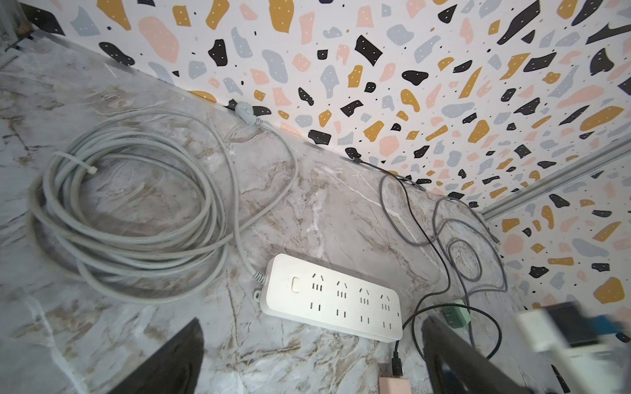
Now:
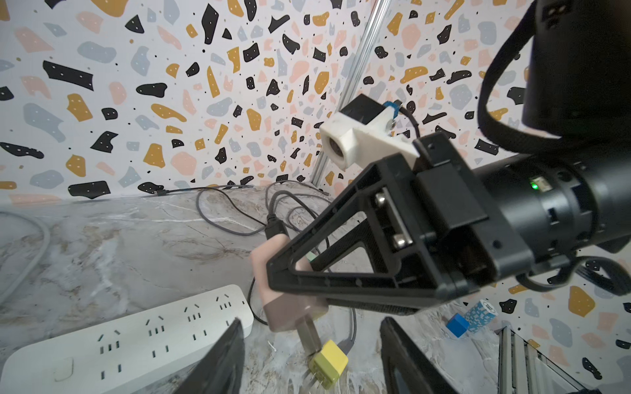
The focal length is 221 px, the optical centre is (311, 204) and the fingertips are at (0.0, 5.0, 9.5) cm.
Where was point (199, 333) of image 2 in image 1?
[365, 318]
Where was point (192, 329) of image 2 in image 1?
[361, 311]
